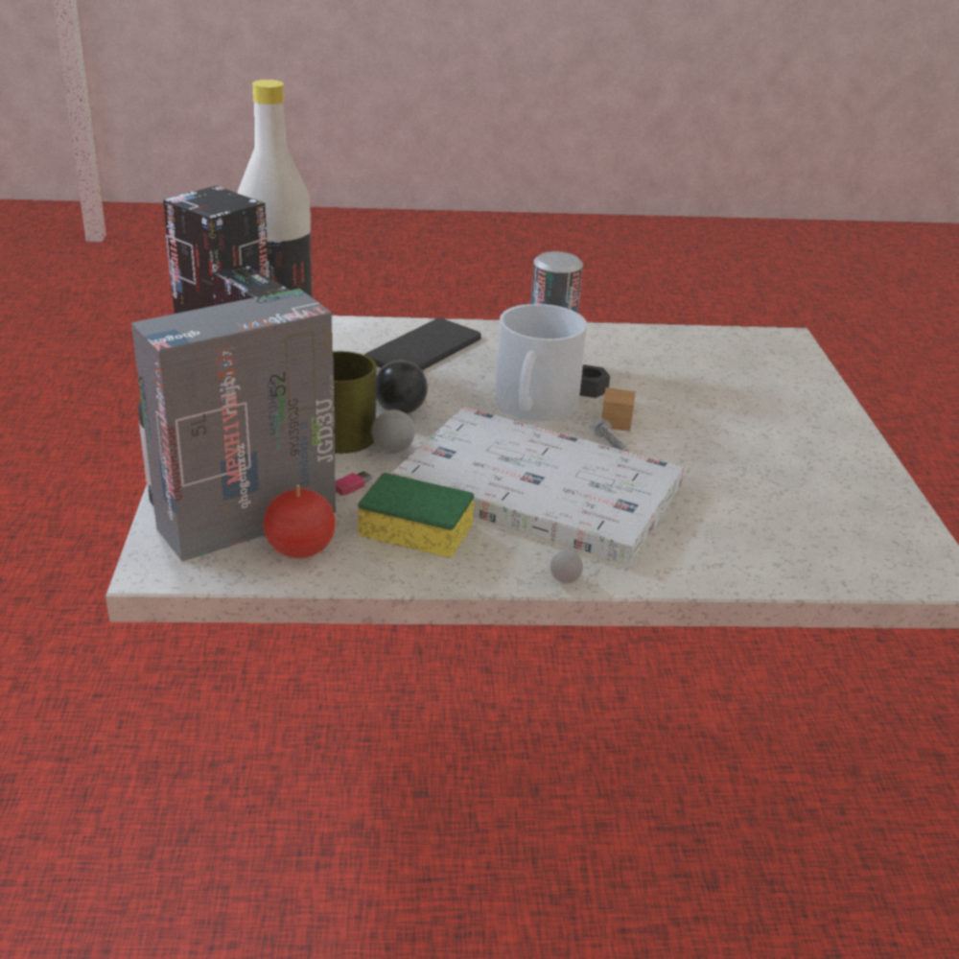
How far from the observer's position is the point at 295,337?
0.92 m

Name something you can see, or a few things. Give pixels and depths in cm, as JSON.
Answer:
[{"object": "nut", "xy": [594, 381], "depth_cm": 124.2}, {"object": "sponge", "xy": [415, 514], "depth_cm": 97.7}]

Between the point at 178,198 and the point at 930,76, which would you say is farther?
the point at 930,76

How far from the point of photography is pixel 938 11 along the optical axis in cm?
342.9

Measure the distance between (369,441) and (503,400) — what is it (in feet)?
0.53

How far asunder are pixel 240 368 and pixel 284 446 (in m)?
0.09

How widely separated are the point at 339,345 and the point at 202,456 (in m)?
0.43

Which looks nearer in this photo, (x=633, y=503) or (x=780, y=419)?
(x=633, y=503)

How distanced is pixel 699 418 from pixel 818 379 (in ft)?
0.62

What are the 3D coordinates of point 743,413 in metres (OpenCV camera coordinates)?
(0.287, -0.071, 1.239)

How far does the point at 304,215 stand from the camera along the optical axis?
1200 mm

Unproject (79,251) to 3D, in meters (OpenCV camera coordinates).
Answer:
(-1.119, -0.636, 3.190)

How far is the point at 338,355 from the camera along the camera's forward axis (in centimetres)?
114.1

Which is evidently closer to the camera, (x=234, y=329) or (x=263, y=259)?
(x=234, y=329)

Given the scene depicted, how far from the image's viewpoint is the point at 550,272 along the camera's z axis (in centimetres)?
121.5

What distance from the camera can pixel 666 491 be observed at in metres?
1.06

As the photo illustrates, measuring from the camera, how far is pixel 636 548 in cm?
99.6

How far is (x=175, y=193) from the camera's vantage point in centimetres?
355.4
